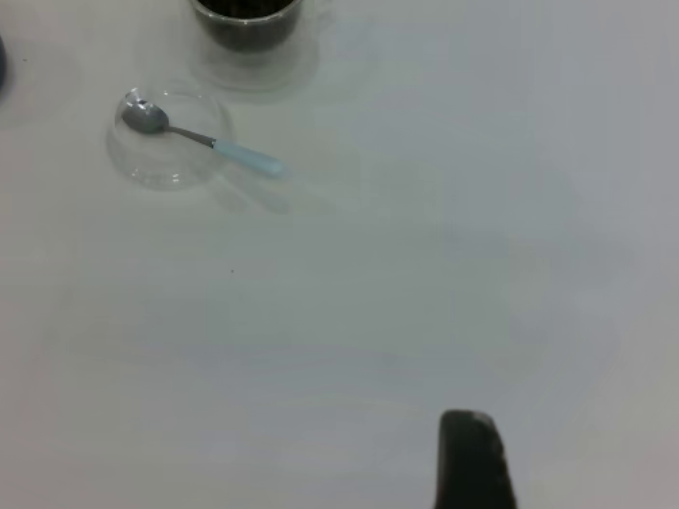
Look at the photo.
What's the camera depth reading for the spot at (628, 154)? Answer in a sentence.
The distance from the camera to the spot at (628, 154) is 58.5 centimeters.
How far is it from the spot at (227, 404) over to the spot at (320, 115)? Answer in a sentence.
The estimated distance from the spot at (320, 115) to the spot at (227, 404) is 22.7 centimeters.
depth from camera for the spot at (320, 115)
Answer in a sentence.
The spot at (320, 115) has a depth from the camera of 59.4 centimeters.
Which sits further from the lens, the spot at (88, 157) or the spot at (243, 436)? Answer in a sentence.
As for the spot at (243, 436) and the spot at (88, 157), the farther away is the spot at (88, 157).
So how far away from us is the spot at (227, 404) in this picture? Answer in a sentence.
The estimated depth of the spot at (227, 404) from the camera is 48.0 centimeters.
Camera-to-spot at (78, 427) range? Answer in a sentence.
Measured from the camera, the spot at (78, 427) is 47.1 centimeters away.
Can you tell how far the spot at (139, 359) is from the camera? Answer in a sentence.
Relative to the camera, the spot at (139, 359) sits at a depth of 49.3 centimeters.
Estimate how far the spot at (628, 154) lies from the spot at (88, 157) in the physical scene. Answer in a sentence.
Measured in 3D, the distance from the spot at (88, 157) to the spot at (628, 154) is 37.8 centimeters.
